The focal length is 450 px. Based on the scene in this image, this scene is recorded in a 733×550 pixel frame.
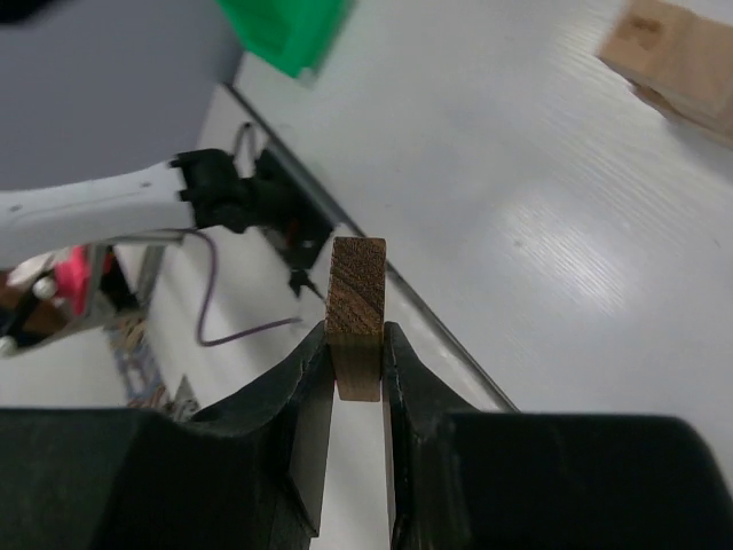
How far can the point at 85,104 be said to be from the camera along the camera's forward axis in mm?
677

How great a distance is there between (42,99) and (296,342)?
0.509m

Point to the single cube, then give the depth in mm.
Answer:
(356, 287), 122 mm

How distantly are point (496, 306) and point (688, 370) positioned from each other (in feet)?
0.488

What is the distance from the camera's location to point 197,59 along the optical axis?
28.26 inches

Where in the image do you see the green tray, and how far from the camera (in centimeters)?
[284,29], 58.7 centimeters

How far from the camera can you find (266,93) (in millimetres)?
660

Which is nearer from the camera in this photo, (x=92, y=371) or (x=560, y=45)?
(x=560, y=45)

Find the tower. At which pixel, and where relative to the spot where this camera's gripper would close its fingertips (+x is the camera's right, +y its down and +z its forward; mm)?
(670,52), offset (138, -118, 52)

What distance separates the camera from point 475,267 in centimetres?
41.5

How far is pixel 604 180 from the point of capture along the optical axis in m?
0.334

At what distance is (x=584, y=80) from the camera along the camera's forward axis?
13.45 inches

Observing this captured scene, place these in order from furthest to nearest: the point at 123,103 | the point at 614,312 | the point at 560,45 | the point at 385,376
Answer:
the point at 123,103 > the point at 560,45 > the point at 614,312 > the point at 385,376

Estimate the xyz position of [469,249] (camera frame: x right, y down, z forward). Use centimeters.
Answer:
(8.7, -2.2, 41.9)

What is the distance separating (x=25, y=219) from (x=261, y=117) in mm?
344

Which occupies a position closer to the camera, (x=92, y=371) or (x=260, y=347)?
(x=260, y=347)

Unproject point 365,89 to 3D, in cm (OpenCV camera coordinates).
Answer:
(-1.1, -20.8, 51.2)

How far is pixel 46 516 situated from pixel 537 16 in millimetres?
435

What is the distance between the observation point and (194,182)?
0.492m

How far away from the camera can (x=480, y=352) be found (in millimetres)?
413
